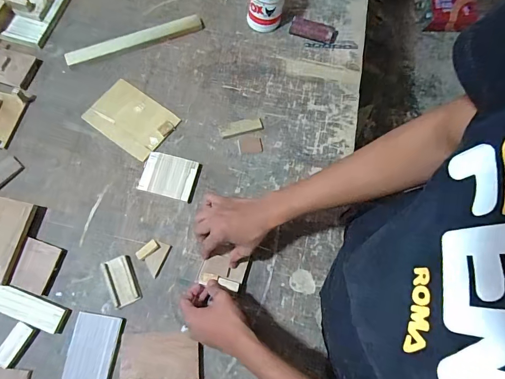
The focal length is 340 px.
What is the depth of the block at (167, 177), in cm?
67.2
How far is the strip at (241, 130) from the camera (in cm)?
72.3
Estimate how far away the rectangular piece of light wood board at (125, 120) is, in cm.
72.1
